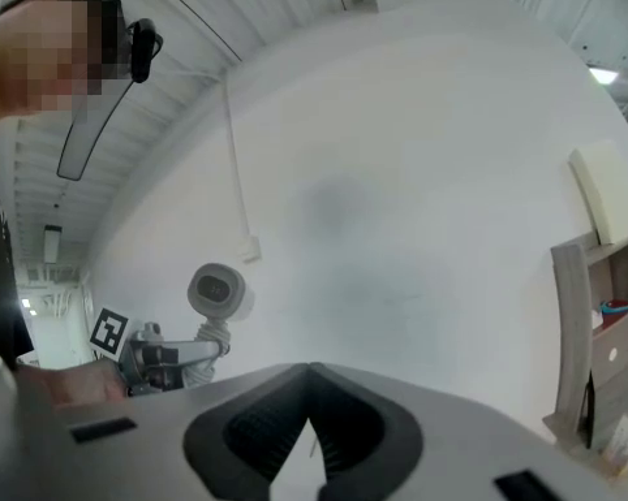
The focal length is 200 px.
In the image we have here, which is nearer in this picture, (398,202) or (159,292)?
(398,202)

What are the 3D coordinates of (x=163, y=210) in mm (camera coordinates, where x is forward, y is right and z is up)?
(1074, -968, 278)

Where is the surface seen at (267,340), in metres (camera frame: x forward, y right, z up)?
(0.713, -0.182, -0.354)

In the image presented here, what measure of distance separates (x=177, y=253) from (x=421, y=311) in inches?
46.65

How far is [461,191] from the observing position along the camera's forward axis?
1.759 feet

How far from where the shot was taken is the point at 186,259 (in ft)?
3.05

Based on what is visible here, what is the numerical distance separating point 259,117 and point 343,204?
2.102 ft

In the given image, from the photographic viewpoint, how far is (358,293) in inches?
24.28

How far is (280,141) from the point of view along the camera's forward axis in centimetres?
78.8

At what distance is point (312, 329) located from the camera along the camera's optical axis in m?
0.66

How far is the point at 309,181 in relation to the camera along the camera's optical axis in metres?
0.72

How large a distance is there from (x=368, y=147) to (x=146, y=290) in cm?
155.4

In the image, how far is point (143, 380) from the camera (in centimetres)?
18.5

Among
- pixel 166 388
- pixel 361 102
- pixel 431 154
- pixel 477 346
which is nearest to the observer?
pixel 166 388

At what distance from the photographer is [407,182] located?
0.60 m

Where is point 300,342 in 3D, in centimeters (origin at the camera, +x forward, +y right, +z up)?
(66.6, -4.8, -33.6)

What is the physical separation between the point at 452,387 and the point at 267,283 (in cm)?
74.8

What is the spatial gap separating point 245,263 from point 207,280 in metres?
0.57

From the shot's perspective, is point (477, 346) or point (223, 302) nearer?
point (223, 302)

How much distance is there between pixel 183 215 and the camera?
980 mm

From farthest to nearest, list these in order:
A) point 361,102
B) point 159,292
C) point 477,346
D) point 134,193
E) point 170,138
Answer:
1. point 134,193
2. point 170,138
3. point 159,292
4. point 361,102
5. point 477,346

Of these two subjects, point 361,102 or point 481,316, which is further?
point 361,102

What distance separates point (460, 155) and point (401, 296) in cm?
50.8
